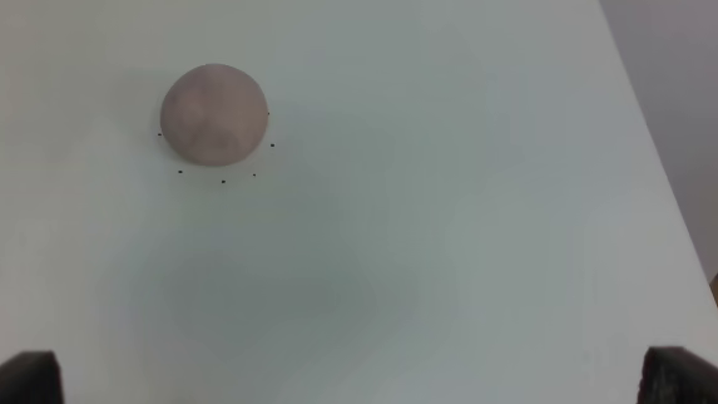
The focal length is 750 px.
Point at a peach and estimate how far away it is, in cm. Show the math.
Location: (214, 113)
Endpoints: (178, 79), (251, 152)
Size in pixels = √((251 - 178)² + (152 - 79)²) = 103 px
Real size ≈ 6.6 cm
Depth = focal length × real size / size in pixels = 750 × 6.6 / 103 = 48.1 cm
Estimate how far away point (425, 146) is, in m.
0.53
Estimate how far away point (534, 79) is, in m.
0.58
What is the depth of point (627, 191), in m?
0.51
